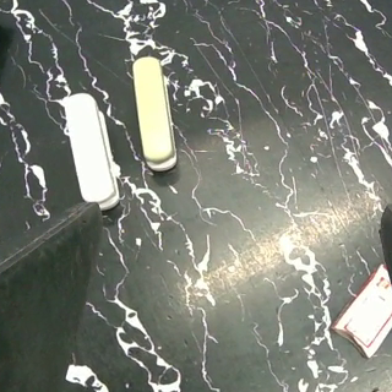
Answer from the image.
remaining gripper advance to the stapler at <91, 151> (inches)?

7.9 in

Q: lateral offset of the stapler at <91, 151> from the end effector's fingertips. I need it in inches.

left: 5.5 in

